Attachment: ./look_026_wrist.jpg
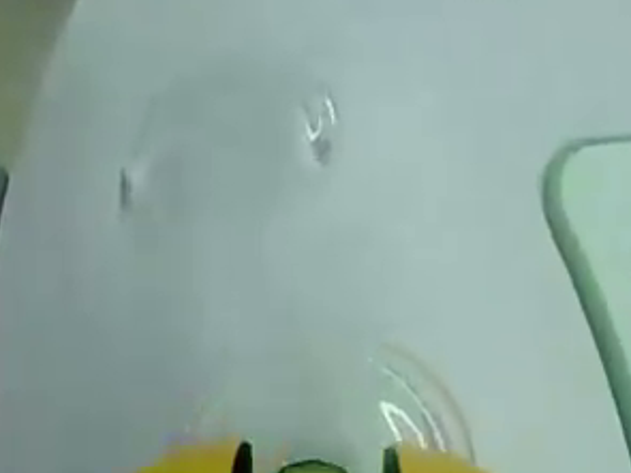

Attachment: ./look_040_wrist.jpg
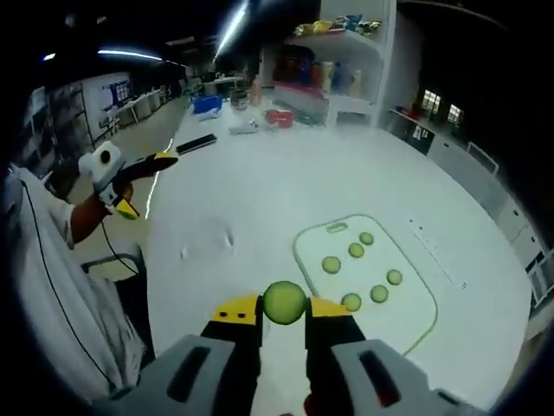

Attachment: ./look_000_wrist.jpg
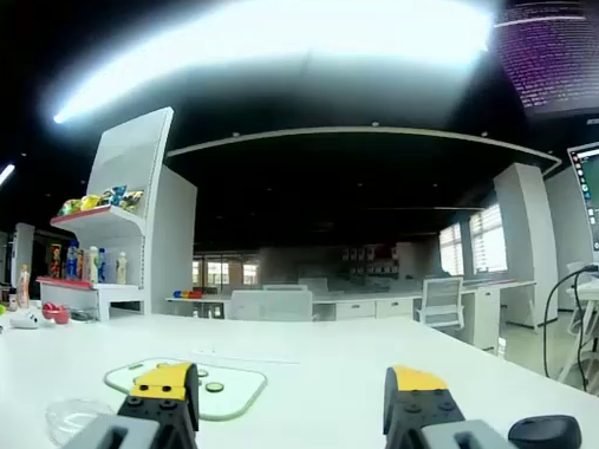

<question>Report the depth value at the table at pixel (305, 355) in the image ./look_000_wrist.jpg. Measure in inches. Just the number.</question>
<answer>22</answer>
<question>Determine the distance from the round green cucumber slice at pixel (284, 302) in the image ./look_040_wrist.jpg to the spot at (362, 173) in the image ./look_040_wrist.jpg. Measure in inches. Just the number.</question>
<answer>20</answer>
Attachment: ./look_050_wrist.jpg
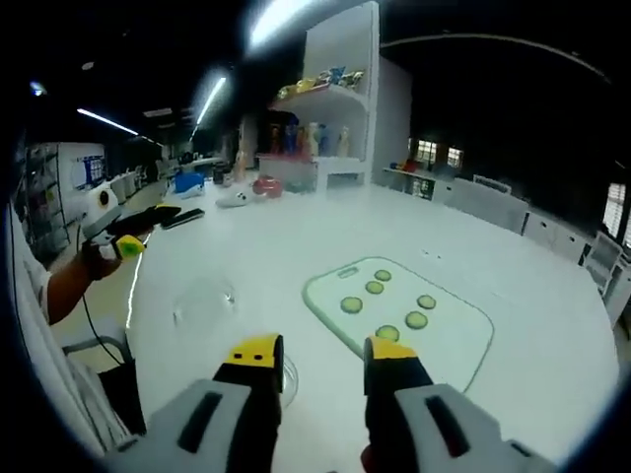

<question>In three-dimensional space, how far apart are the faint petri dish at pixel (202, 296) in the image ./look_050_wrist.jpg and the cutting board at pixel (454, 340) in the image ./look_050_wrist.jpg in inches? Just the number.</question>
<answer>15</answer>
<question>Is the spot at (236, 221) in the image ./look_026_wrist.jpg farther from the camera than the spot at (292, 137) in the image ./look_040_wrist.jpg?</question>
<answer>no</answer>
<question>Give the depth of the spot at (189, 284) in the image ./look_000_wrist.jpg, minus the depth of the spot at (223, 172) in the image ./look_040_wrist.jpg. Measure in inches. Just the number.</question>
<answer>119</answer>
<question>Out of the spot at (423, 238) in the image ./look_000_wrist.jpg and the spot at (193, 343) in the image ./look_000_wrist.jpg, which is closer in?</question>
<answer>spot at (193, 343) in the image ./look_000_wrist.jpg</answer>
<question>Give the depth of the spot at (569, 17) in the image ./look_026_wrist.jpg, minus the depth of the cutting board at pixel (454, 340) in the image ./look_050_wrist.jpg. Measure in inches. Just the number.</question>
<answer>3</answer>
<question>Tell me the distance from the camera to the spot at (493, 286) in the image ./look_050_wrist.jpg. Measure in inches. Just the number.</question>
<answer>13</answer>
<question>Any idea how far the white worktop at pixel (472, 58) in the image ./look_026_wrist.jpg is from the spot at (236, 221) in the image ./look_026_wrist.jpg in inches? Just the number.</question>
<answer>7</answer>
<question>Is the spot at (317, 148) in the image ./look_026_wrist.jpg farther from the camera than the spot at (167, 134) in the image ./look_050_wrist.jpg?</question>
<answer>no</answer>
